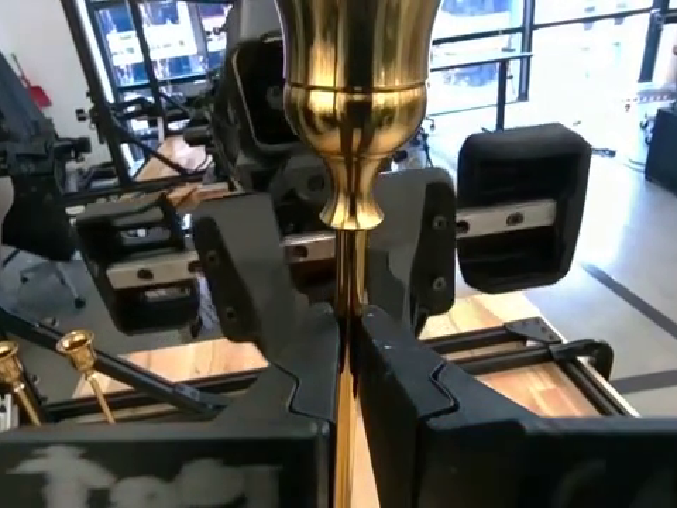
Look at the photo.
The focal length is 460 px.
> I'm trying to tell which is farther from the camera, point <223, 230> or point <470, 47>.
Point <470, 47>.
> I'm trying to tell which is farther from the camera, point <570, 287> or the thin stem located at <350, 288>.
Point <570, 287>.
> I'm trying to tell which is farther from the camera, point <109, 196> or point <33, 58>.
Point <33, 58>.
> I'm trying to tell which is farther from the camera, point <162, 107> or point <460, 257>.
Point <162, 107>.
